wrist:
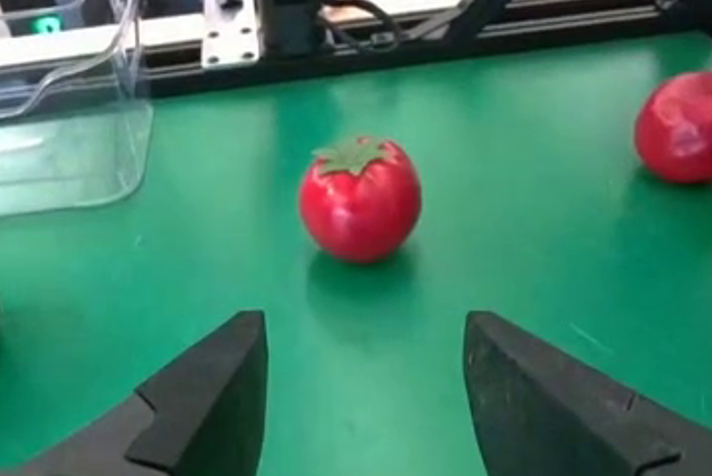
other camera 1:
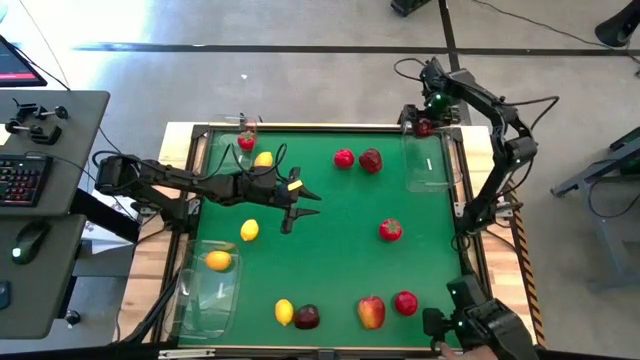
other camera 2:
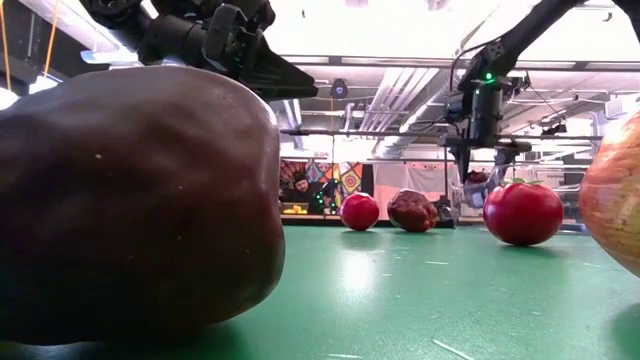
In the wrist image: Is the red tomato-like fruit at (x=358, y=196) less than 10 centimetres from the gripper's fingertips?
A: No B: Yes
A: No

